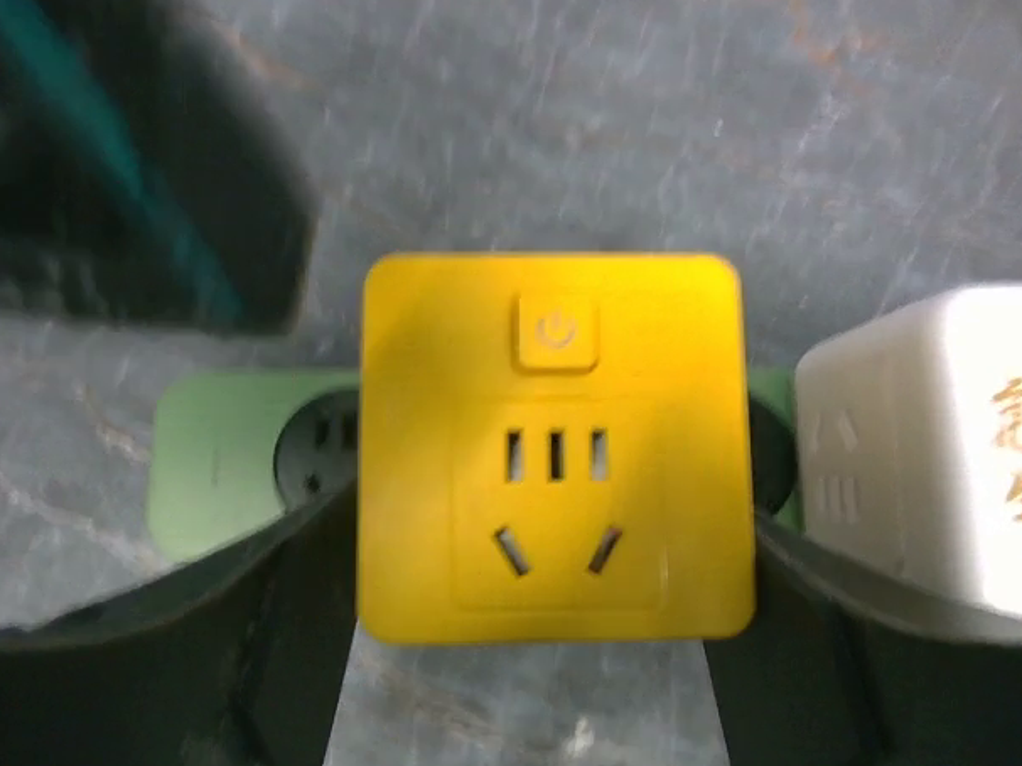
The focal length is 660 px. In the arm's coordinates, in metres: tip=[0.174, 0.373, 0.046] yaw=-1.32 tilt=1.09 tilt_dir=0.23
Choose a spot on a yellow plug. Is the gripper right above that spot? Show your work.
Yellow plug: at (552, 442)
Where the gripper would land: (523, 493)
Offset right in the picture ≈ 0.004 m
Offset up in the picture ≈ 0.003 m
Picture right, in the arm's axes = (cos(yaw), sin(yaw)) = (cos(-1.32), sin(-1.32)) = (0.248, -0.969)
Picture up, in the arm's axes = (-sin(yaw), cos(yaw)) = (0.969, 0.248)
Move = offset right × picture right + offset up × picture up = 0.004 × (0.248, -0.969) + 0.003 × (0.969, 0.248) = (0.004, -0.003) m
Goal = tip + move = (0.174, 0.373) + (0.004, -0.003) = (0.178, 0.370) m
Distance to move = √(0.004² + (-0.003)²) = 0.005 m
Lined up (within 0.02 m)? 0.005 < 0.02, so yes
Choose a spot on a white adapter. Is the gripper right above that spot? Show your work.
White adapter: at (940, 451)
Where the gripper would land: (523, 493)
Offset right in the picture ≈ 0.066 m
Offset up in the picture ≈ 0.002 m
Picture right, in the arm's axes = (cos(yaw), sin(yaw)) = (cos(-1.32), sin(-1.32)) = (0.248, -0.969)
Picture up, in the arm's axes = (-sin(yaw), cos(yaw)) = (0.969, 0.248)
Move = offset right × picture right + offset up × picture up = 0.066 × (0.248, -0.969) + 0.002 × (0.969, 0.248) = (0.018, -0.063) m
Goal = tip + move = (0.174, 0.373) + (0.018, -0.063) = (0.192, 0.310) m
Distance to move = √(0.018² + (-0.063)²) = 0.066 m
Lined up (within 0.02 m)? 0.066 ≥ 0.02, so no
